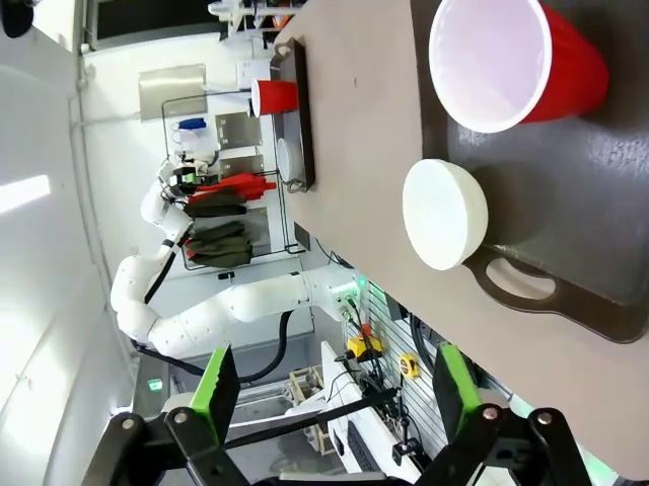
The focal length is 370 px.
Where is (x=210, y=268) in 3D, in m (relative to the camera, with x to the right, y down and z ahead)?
(-1.356, 0.212, 4.198)

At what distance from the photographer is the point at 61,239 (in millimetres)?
2745

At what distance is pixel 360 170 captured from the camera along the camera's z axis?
63.5cm

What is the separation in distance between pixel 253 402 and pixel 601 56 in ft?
14.41

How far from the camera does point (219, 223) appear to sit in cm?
406.7

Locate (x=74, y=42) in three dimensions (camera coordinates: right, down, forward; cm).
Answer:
(-251.3, -209.7, 262.4)

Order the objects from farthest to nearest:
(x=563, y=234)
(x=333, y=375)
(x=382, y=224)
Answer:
(x=333, y=375), (x=382, y=224), (x=563, y=234)

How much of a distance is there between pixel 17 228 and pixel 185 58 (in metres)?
2.34

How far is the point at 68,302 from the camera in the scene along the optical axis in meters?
2.74

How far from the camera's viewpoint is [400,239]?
54.4cm

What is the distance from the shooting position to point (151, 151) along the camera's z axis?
348.3 cm

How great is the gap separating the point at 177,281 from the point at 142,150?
1594mm

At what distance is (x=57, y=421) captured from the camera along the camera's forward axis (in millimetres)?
2098

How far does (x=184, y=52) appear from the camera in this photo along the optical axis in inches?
126.71

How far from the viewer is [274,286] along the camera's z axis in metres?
1.06

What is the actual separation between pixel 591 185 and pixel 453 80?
134 mm

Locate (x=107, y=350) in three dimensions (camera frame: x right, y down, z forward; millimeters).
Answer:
(-2313, 1066, 3340)

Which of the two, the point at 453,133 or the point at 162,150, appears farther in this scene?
the point at 162,150

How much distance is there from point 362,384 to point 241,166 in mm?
3199

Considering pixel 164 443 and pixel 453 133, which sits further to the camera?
pixel 453 133

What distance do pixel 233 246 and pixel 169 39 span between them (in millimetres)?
2433

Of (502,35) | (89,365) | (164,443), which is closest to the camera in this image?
(164,443)
